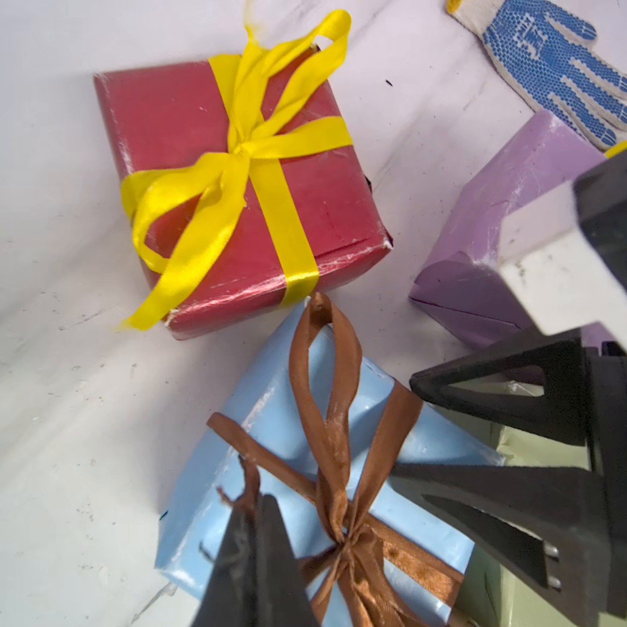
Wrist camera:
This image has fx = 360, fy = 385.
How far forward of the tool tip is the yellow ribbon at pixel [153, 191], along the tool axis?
10.6 centimetres ahead.
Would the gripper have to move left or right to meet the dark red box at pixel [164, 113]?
I'm going with left.
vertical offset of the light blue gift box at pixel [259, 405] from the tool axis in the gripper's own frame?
In the gripper's frame, the vertical correction needed to align with the light blue gift box at pixel [259, 405] is 2.6 centimetres down.
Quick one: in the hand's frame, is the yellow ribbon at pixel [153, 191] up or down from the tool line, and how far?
In the end effector's frame, the vertical correction needed to align with the yellow ribbon at pixel [153, 191] is 6.1 centimetres up.
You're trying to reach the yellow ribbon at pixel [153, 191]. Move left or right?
left
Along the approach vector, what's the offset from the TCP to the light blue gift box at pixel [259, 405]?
The light blue gift box at pixel [259, 405]: 7.2 centimetres.
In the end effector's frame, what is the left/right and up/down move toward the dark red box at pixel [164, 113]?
To center the dark red box at pixel [164, 113] on the tool axis, the gripper moves 5.2 centimetres left and 9.1 centimetres up.
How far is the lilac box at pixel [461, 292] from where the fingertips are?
The fingertips are 20.3 centimetres from the lilac box at pixel [461, 292].
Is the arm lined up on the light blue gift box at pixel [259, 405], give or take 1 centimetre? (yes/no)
No.
